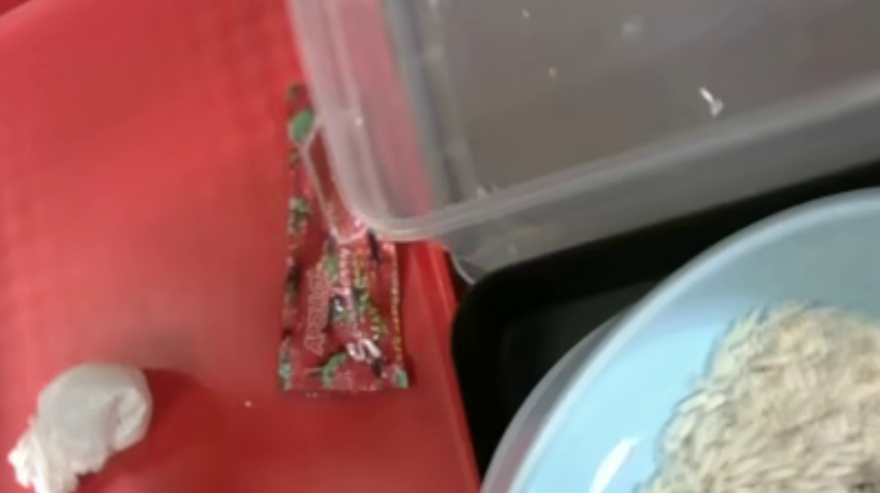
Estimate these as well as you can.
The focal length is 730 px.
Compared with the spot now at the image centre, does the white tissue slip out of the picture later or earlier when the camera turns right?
earlier

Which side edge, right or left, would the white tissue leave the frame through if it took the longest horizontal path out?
right

